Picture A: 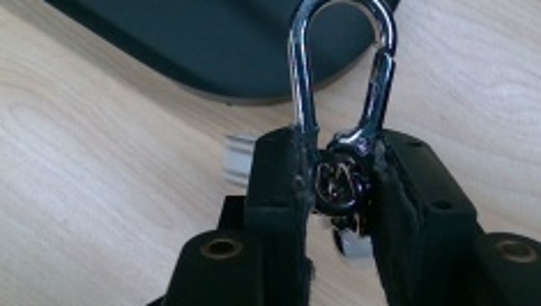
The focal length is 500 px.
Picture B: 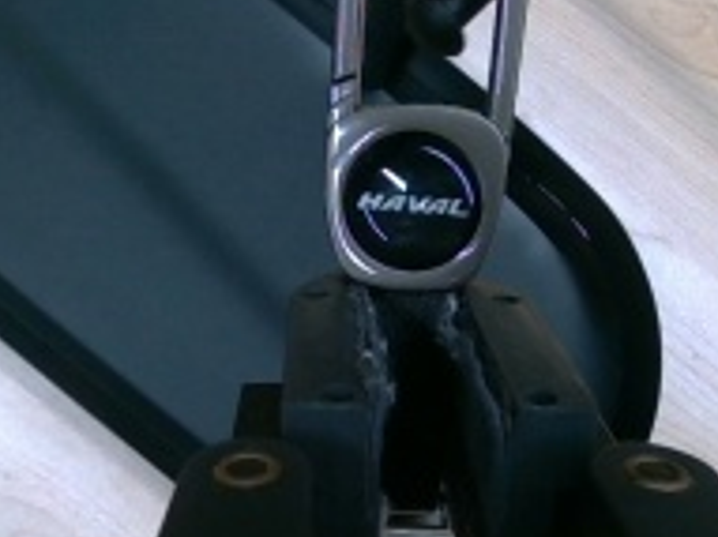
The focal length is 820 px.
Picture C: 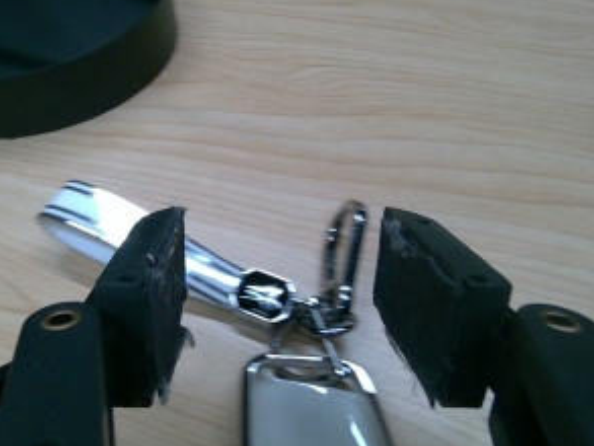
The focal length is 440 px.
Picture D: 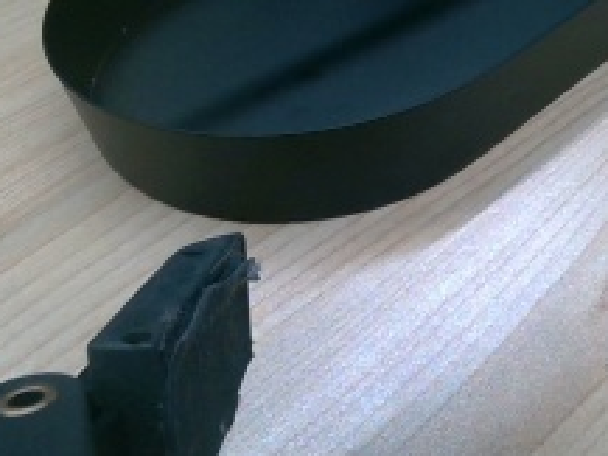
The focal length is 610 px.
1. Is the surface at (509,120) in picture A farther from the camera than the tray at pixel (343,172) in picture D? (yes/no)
Yes
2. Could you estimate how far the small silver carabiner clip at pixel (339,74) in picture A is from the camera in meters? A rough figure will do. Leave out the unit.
0.25
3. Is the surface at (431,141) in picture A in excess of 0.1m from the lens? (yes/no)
Yes
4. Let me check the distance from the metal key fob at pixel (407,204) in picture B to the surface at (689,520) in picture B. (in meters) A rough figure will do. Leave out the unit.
0.04
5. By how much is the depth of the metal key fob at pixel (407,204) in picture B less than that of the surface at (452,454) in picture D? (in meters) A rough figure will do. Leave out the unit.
0.04
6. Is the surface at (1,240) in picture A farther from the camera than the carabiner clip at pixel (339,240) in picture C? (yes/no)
Yes
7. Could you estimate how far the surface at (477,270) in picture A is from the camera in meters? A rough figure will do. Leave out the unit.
0.07
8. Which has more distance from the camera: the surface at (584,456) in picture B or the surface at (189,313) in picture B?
surface at (189,313) in picture B
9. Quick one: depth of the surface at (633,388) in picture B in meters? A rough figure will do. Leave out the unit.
0.28
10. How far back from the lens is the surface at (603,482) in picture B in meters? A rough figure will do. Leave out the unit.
0.07
